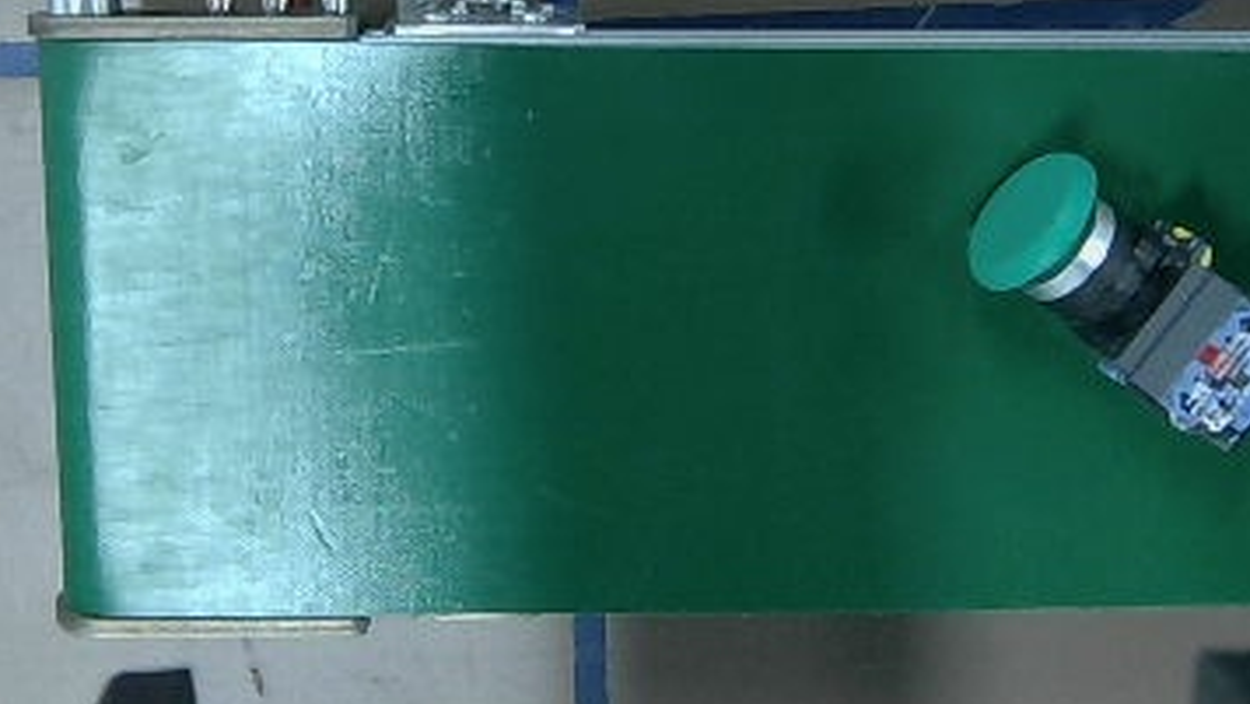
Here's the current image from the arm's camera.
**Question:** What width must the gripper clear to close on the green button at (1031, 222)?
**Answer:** roughly 2.5 cm

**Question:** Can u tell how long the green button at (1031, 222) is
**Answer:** roughly 3.9 cm

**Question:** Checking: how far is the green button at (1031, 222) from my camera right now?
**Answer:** roughly 39.9 cm

